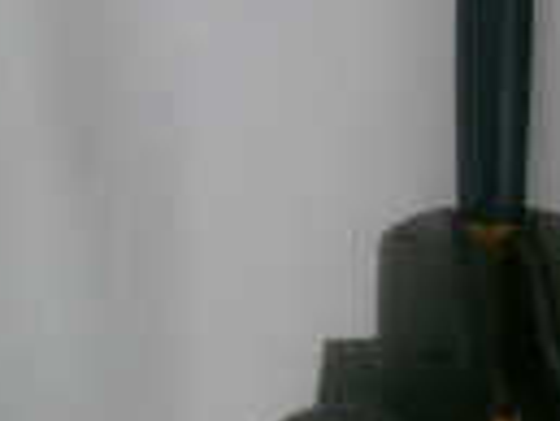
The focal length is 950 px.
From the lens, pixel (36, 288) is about 181 millimeters away.
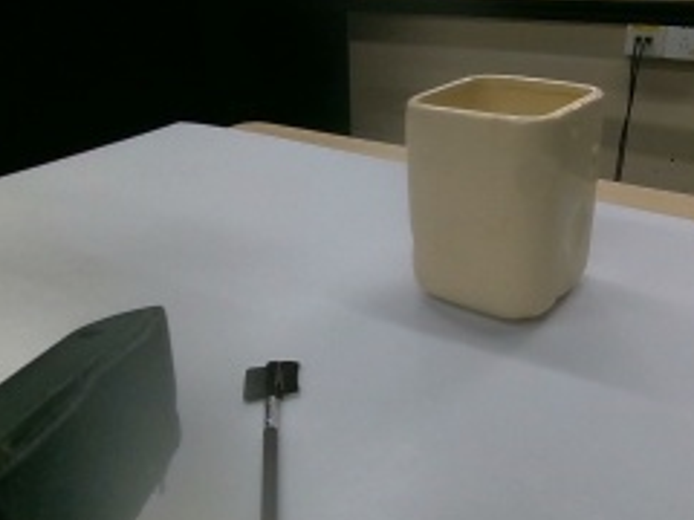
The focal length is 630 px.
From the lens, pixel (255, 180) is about 561 millimeters away.
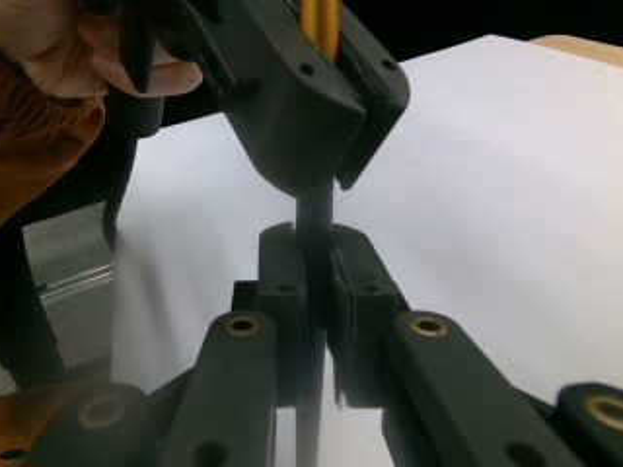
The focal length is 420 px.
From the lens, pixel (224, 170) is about 390 millimeters away.
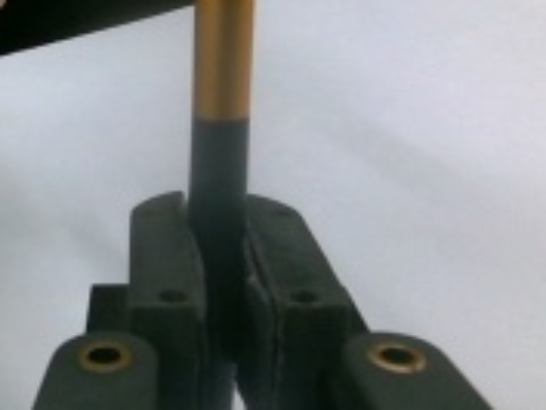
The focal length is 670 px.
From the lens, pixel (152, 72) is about 447 millimeters away.
